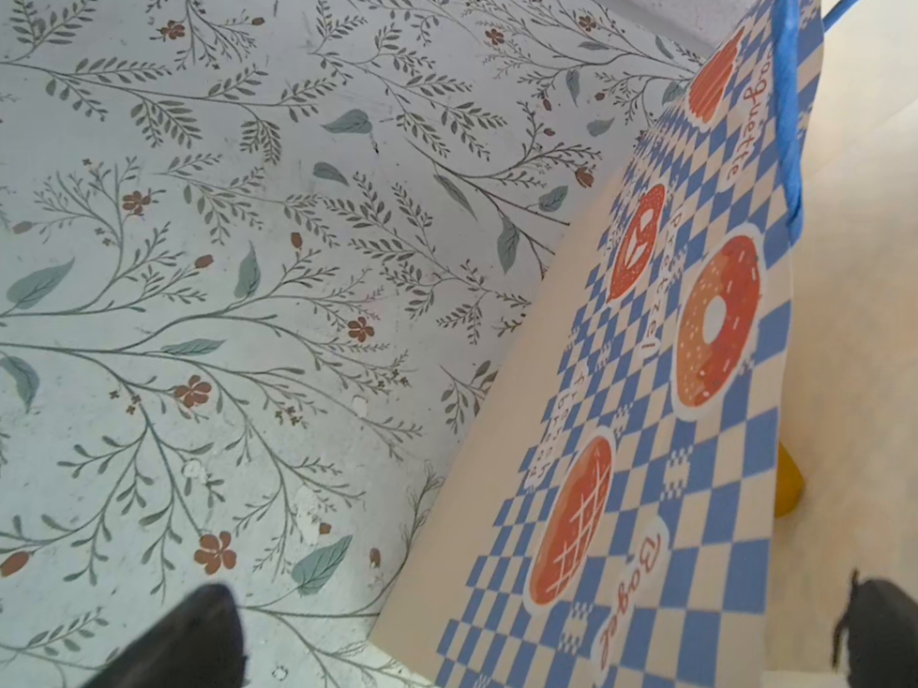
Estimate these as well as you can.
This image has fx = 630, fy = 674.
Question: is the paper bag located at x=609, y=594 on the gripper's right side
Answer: yes

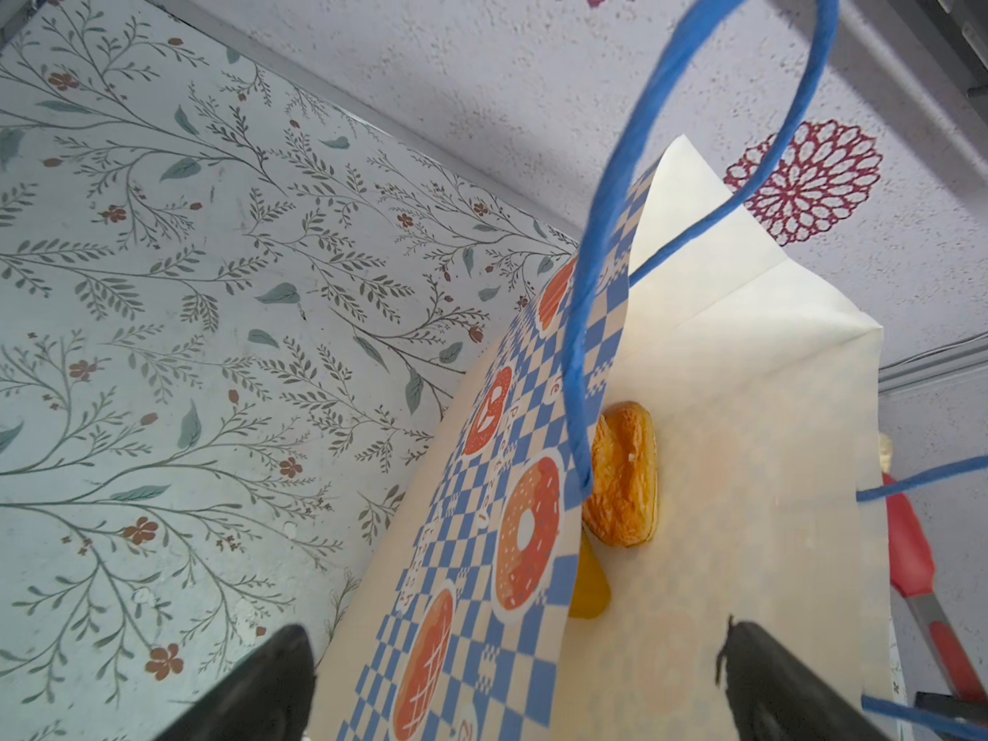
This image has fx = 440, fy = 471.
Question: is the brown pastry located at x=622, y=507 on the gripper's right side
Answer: yes

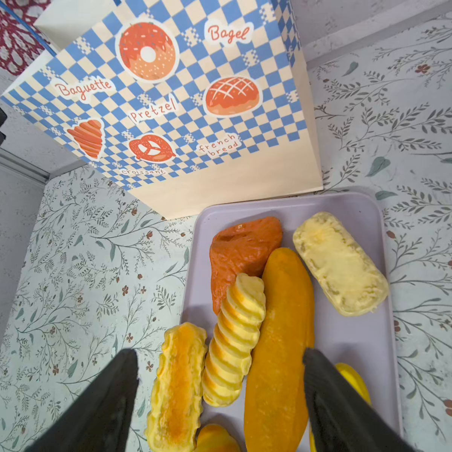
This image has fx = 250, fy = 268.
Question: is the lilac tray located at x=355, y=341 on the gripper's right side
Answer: yes

